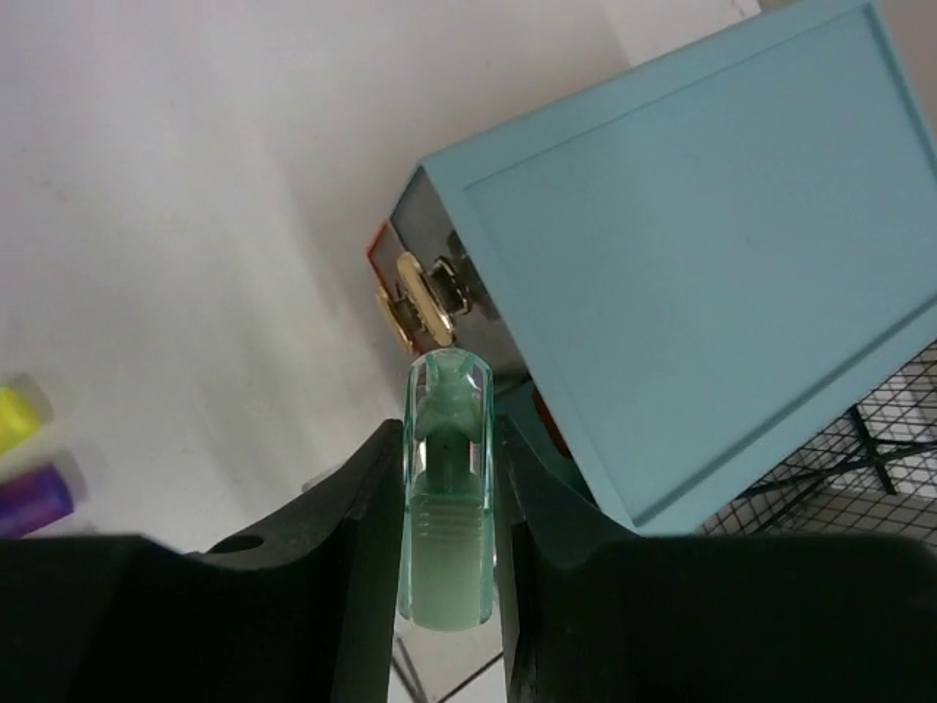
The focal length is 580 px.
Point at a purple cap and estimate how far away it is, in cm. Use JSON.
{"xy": [34, 498], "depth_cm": 26.1}
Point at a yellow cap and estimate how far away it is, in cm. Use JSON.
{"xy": [21, 423], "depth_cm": 26.2}
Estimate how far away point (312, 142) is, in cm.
32.4
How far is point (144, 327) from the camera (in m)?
0.293
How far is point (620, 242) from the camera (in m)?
0.212
